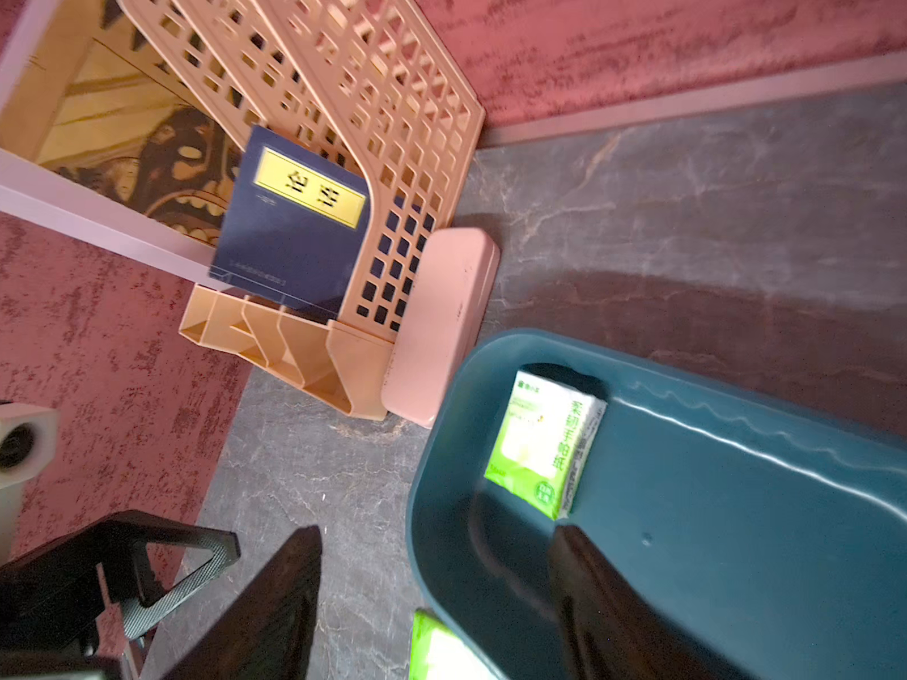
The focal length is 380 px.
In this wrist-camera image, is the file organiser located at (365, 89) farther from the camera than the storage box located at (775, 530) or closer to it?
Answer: farther
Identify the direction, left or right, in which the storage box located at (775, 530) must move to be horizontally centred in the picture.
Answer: left
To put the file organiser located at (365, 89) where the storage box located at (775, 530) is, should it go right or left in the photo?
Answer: right
